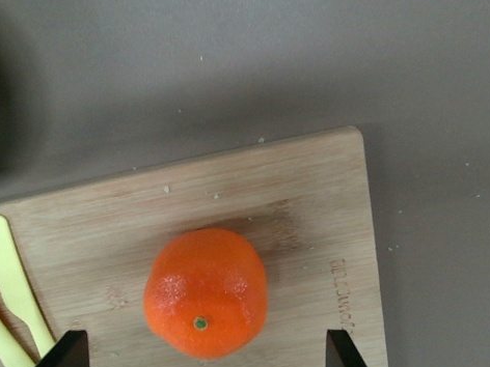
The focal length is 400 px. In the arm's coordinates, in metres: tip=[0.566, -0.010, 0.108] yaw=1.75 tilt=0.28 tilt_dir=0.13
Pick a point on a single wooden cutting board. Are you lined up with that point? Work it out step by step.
Single wooden cutting board: at (303, 234)
Going straight down, the gripper lands at: (215, 265)
Error right in the picture ≈ 0.054 m
Error up in the picture ≈ -0.008 m, ignoring height (the point only appears above the landing spot because of the viewpoint)
Picture right, in the arm's axes = (cos(yaw), sin(yaw)) = (cos(1.75), sin(1.75)) = (-0.178, 0.984)
Picture up, in the arm's axes = (-sin(yaw), cos(yaw)) = (-0.984, -0.178)
Move = error right · picture right + error up · picture up = 0.054 · (-0.178, 0.984) + (-0.008) · (-0.984, -0.178) = (-0.002, 0.055) m
New position = tip + move = (0.566, -0.010) + (-0.002, 0.055) = (0.564, 0.045) m
Length of the move = √((-0.002)² + 0.055²) = 0.055 m
Lined up (within 0.02 m)? 0.055 ≥ 0.02, so no
